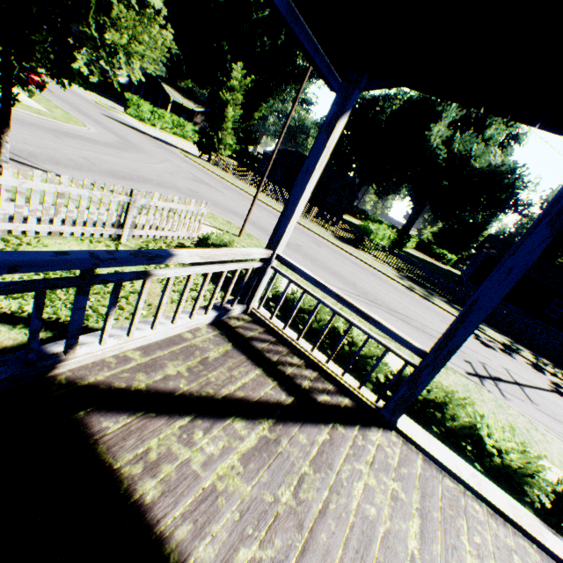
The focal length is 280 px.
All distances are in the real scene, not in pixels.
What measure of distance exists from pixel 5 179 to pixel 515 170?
150 feet

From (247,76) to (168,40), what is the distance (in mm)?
51249

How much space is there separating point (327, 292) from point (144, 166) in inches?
577

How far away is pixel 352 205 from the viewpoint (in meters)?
63.1

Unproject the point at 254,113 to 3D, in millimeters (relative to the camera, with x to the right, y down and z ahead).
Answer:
(-5102, -31868, 53531)

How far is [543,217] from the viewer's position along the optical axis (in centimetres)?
259

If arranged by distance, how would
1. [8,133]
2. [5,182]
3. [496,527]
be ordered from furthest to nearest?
[8,133] > [5,182] > [496,527]

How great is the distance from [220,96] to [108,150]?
16.5 metres

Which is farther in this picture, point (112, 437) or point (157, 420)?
point (157, 420)

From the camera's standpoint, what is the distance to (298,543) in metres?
1.99

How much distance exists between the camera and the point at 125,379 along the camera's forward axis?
2.50 m

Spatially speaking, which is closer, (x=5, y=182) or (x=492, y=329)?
(x=5, y=182)

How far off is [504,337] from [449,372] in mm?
12309

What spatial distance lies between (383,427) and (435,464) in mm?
674

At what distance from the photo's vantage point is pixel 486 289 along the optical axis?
9.37 feet

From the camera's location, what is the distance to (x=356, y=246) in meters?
22.3

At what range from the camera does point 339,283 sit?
11875mm

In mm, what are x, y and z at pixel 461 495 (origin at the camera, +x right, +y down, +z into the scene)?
(1962, 2336, 3070)

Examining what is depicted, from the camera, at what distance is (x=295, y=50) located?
4753 centimetres

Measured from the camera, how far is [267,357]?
12.1 feet

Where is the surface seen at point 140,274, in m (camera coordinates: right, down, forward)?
(-1.22, -0.06, 2.44)

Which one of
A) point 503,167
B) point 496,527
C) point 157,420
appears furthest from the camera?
point 503,167

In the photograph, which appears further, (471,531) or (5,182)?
(5,182)
